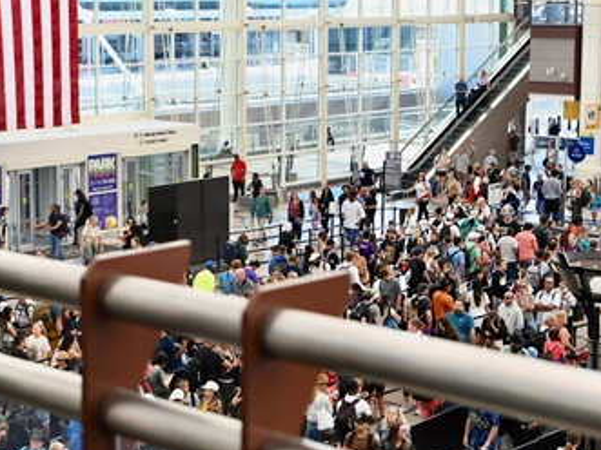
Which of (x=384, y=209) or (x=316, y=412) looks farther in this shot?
(x=384, y=209)

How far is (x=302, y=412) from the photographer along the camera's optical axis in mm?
1389

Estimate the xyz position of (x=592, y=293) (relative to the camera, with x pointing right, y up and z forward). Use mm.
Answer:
(3184, -741, 15145)

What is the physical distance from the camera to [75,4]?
25.1 meters

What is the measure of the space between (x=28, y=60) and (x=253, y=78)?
46.9 feet

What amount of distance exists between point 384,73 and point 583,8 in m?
7.12

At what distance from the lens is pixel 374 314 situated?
19.0m

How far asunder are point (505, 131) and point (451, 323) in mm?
25772

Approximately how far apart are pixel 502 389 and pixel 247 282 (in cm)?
1973

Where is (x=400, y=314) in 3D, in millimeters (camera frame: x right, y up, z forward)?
(1476, -1330, 20443)

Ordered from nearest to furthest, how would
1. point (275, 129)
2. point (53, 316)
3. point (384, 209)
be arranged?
1. point (53, 316)
2. point (384, 209)
3. point (275, 129)

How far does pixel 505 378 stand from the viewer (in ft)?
3.81

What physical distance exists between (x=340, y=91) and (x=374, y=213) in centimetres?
963

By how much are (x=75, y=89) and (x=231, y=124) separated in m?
12.9

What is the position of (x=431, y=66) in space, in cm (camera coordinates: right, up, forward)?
(417, 507, 4387)

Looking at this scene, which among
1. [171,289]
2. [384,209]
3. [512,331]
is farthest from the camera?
[384,209]

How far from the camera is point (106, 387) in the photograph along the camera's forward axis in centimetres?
152

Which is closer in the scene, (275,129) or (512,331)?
(512,331)

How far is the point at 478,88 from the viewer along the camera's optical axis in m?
43.5

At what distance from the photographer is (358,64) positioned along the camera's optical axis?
136 ft

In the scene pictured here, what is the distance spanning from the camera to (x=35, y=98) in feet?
80.2

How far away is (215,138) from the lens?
37.4m

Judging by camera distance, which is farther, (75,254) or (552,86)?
(552,86)
